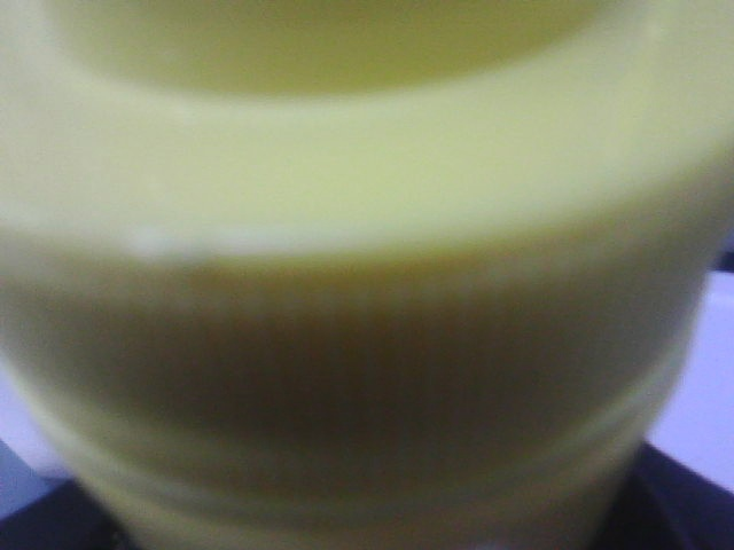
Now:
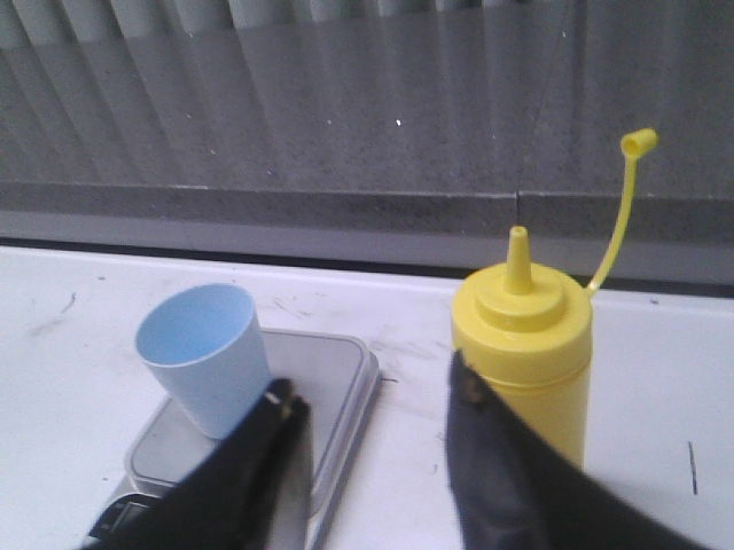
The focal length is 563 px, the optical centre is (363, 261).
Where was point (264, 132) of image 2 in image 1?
out of view
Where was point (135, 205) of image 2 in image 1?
out of view
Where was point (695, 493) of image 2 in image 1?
out of view
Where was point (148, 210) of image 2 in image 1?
out of view
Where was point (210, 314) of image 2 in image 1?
out of view
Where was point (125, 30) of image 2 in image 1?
out of view
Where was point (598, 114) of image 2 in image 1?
out of view
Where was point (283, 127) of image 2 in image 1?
out of view
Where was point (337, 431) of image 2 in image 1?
out of view
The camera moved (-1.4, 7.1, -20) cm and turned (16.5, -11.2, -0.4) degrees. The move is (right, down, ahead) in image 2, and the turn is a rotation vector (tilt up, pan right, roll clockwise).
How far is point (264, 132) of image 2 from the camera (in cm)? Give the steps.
Same point in image 1: out of view, so can't triangulate
Estimated depth ≈ 67.3 cm
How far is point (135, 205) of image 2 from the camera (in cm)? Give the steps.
Same point in image 1: out of view, so can't triangulate
Estimated depth ≈ 62.5 cm
